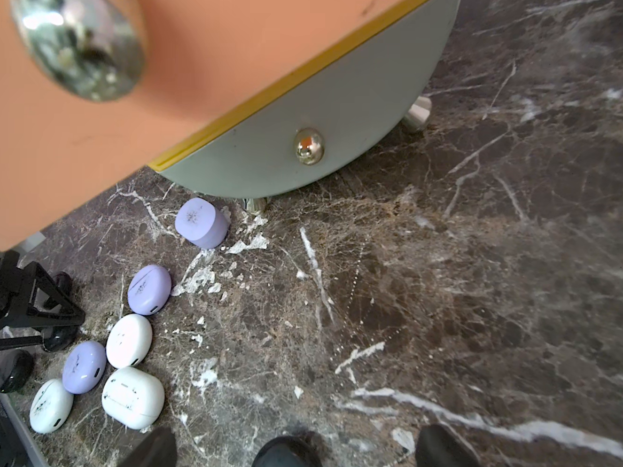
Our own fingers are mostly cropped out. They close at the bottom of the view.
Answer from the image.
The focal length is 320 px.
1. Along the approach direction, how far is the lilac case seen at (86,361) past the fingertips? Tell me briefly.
Roughly 179mm.
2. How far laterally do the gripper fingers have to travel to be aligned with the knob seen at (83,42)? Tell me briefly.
36mm to the left.
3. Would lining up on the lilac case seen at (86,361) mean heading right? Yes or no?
no
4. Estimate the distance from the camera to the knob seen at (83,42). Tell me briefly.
Depth: 54mm.
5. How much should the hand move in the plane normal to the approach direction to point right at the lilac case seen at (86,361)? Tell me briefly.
Shift 207mm to the left and 134mm down.
